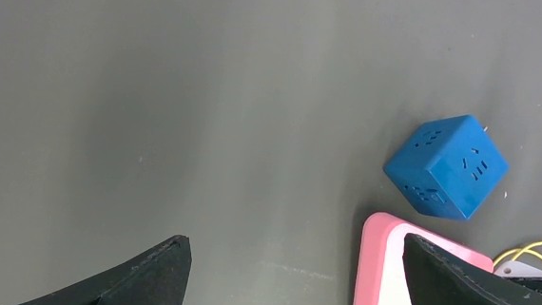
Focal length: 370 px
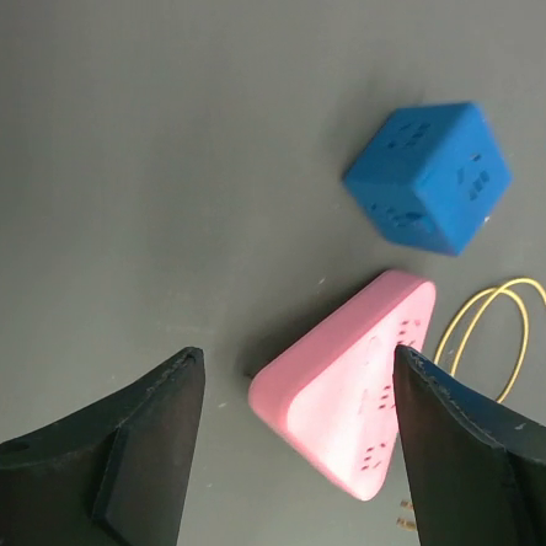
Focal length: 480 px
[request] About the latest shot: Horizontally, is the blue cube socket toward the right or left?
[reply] right
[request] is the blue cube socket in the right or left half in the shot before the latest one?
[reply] right
